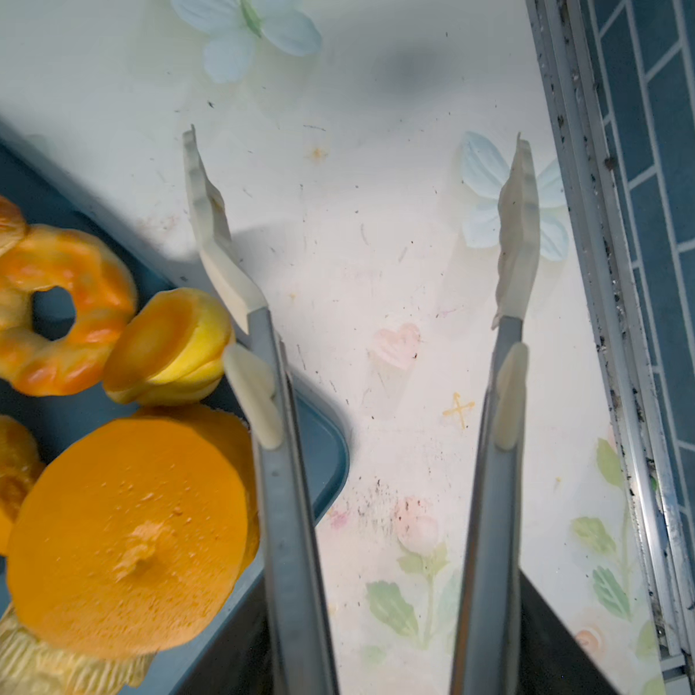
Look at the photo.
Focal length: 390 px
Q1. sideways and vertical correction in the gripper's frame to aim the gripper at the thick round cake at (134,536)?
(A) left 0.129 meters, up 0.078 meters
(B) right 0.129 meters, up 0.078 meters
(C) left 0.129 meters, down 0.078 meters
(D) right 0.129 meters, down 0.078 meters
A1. C

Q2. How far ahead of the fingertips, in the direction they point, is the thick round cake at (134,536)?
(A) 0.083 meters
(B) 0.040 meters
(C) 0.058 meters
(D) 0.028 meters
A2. A

